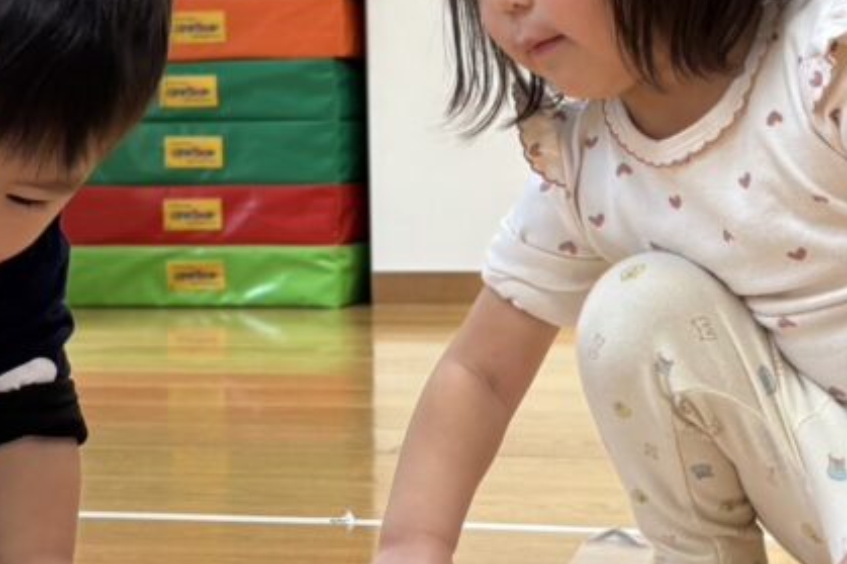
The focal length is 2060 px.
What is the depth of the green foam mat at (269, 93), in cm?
344.9
